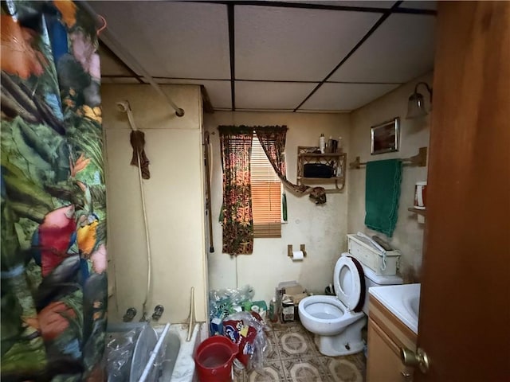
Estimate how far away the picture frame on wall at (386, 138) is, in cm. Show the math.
Edges: (398, 117), (371, 154)
Real size ≈ 38.3 cm
Apparent size = √((398 − 371)² + (154 − 117)²) = 46 px
Focal length ≈ 230 px
Distance from the camera = focal length × real size / apparent size = 230 × 38.3 / 46 = 191.5 cm
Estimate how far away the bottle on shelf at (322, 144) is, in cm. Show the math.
Edges: (322, 133), (322, 153)
Real size ≈ 20.5 cm
Apparent size = 153 − 133 = 20 px
Distance from the camera = focal length × real size / apparent size = 230 × 20.5 / 20 = 235.8 cm
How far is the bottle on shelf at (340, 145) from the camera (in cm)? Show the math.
Edges: (340, 136), (340, 152)
Real size ≈ 17.6 cm
Apparent size = 152 − 136 = 16 px
Distance from the camera = focal length × real size / apparent size = 230 × 17.6 / 16 = 253.0 cm
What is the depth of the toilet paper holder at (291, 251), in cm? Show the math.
Edges: (287, 250), (305, 250)
Real size ≈ 20.3 cm
Apparent size = 305 − 287 = 18 px
Distance from the camera = focal length × real size / apparent size = 230 × 20.3 / 18 = 259.4 cm
